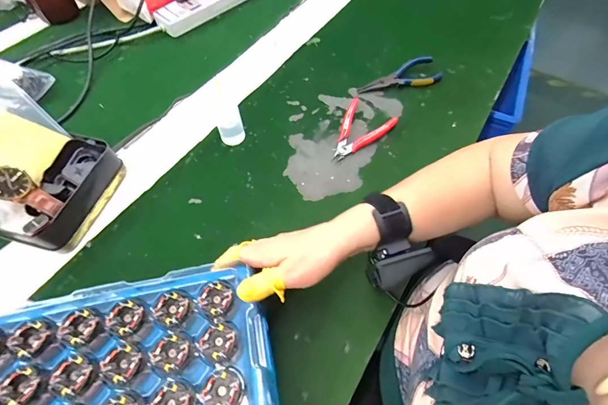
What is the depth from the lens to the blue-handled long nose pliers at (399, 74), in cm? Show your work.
Opposite edges: (357, 93), (441, 72)
True size across the view ~ 15.1 cm
Size in the image = sqrt((441 - 357)**2 + (93 - 72)**2) = 87 px
Focal length ~ 320 px
Depth = focal length * true size / size in the image = 320 * 15.1 / 87 = 55.5 cm
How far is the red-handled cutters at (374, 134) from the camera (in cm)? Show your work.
Opposite edges: (358, 103), (334, 154)
True size across the view ~ 8.7 cm
Size in the image = sqrt((358 - 334)**2 + (154 - 103)**2) = 56 px
Depth = focal length * true size / size in the image = 320 * 8.7 / 56 = 49.7 cm
